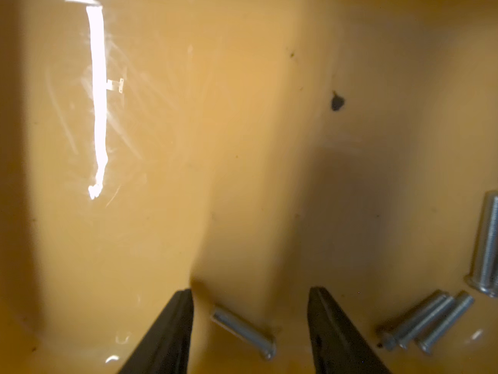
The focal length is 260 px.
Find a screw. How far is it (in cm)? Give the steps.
Position in the image: (425, 342)
Edge pixels: (421, 349), (467, 293)
Span in pixels = sqrt((467 - 421)^2 + (349 - 293)^2) = 72 px
Actual span ≈ 3.1 cm
Distance = focal length * actual span / span in pixels = 260 * 3.1 / 72 = 11.2 cm
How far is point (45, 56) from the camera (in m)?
0.076
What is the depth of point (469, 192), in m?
0.103
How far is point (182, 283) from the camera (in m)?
0.101
